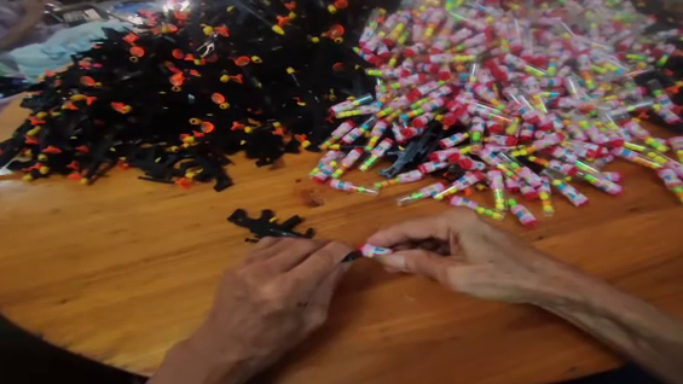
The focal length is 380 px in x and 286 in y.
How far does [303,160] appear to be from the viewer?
17.93 inches

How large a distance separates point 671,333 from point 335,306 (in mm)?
222

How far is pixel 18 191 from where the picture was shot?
0.507 m

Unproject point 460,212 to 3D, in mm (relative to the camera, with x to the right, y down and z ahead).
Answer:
(83, 18, 257)

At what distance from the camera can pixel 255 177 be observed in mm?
449

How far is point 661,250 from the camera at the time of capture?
300mm

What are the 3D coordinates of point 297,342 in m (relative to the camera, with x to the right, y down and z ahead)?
(-0.027, 0.131, 0.268)

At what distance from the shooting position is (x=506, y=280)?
23.6 cm

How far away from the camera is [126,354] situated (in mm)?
327

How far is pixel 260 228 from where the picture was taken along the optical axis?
1.269ft

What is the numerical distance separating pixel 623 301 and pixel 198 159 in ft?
1.453

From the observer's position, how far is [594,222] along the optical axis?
1.078 feet

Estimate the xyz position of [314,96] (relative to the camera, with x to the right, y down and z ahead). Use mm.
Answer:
(-30, -153, 441)

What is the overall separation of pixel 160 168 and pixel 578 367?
0.475 meters

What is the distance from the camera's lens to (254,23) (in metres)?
0.406

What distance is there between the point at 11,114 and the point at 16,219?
33.0 cm
